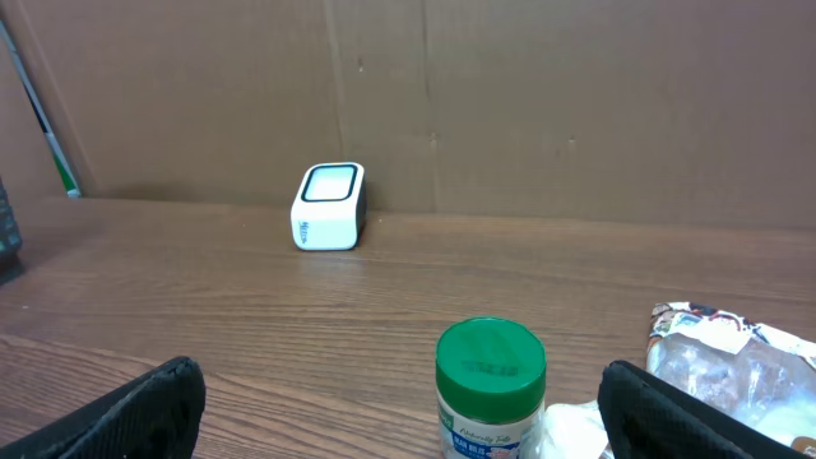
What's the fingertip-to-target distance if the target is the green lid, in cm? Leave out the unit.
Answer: 16.0
